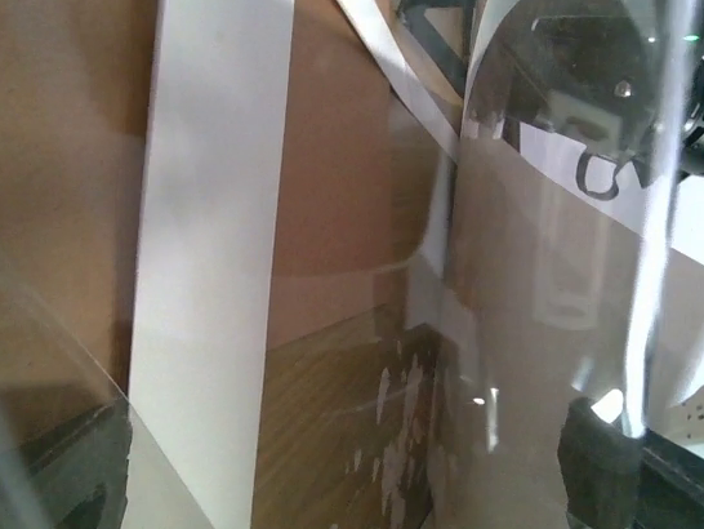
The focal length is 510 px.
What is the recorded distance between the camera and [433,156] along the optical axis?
1.034ft

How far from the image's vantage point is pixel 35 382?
0.081m

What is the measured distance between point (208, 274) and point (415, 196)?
0.181 metres

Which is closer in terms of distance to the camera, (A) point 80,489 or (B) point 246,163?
(A) point 80,489

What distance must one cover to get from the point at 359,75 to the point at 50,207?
0.150 meters

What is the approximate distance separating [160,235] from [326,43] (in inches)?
4.21

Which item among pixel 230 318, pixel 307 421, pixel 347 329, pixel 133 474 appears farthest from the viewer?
pixel 347 329

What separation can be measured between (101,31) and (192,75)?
25 millimetres

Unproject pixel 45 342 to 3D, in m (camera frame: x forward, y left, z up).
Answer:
(0.082, 0.051, -0.013)

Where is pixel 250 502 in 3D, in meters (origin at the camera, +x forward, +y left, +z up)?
(0.142, 0.028, -0.067)

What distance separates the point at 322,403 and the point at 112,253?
0.108 meters

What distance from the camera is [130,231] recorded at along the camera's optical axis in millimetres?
98

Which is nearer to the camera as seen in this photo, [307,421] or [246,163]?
[246,163]

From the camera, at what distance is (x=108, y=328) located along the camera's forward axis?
0.094 meters

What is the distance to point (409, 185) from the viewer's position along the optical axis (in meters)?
0.272

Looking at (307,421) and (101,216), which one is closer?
(101,216)

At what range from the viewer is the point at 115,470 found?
92 mm

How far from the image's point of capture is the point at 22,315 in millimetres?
78

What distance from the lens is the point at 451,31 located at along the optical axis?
28.5cm

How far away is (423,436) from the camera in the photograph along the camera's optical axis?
31.1 centimetres

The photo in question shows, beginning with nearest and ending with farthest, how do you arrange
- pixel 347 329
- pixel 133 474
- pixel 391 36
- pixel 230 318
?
1. pixel 133 474
2. pixel 230 318
3. pixel 347 329
4. pixel 391 36

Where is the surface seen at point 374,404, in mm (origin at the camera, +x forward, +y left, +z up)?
(232, -10, -63)

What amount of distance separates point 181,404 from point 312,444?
0.074 meters
